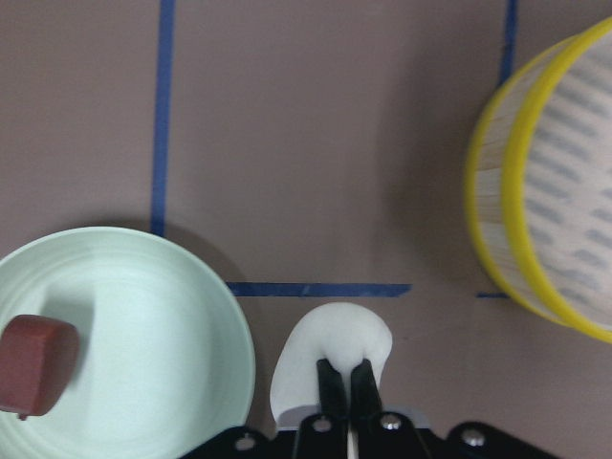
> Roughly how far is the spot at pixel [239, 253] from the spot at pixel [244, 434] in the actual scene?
21.7 centimeters
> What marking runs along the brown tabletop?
Blue lines
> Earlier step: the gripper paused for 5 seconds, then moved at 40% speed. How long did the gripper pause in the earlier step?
5 seconds
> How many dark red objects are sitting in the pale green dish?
One
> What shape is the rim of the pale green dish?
The dish's rim is round.
